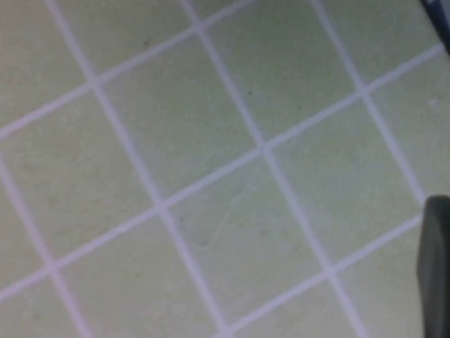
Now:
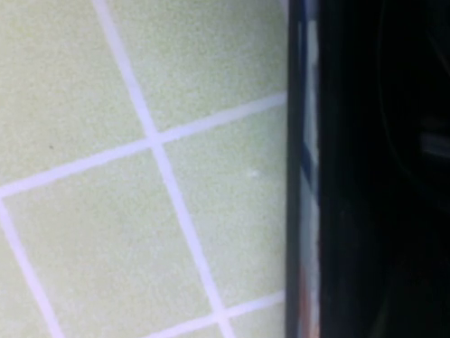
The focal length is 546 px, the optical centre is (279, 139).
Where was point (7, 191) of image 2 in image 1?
[272, 146]
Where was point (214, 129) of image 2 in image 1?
[399, 78]
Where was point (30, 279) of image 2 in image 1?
[294, 207]
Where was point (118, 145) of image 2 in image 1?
[339, 101]
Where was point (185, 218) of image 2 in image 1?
[391, 143]
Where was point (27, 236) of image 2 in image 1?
[289, 175]
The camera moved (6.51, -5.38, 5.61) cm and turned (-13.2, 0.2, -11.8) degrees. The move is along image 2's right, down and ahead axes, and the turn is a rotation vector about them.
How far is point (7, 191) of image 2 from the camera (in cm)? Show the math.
Same point in image 1: (272, 146)
Lens distortion: small
Without the rotation = (272, 146) rotated by (13.2, -0.2, 11.8) degrees = (282, 17)
Disparity in x = 282 - 7 = 275 px
Pixels from centre = 282 - 279 = 3 px
Depth = (focal length * move right - pixels from centre * move ahead) / disparity = (546 * 6.51 - 3 * 5.61) / 275 = (3554.46 - 16.83) / 275 = 3537.63 / 275 = 12.9 cm
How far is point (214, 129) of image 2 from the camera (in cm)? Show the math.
Same point in image 1: (399, 78)
Lens distortion: small
Without the rotation = (399, 78) rotated by (13.2, -0.2, 11.8) degrees = (427, -26)
Disparity in x = 427 - 214 = 213 px
Pixels from centre = 427 - 279 = 148 px
Depth = (focal length * move right - pixels from centre * move ahead) / disparity = (546 * 6.51 - 148 * 5.61) / 213 = (3554.46 - 830.28) / 213 = 2724.18 / 213 = 12.8 cm
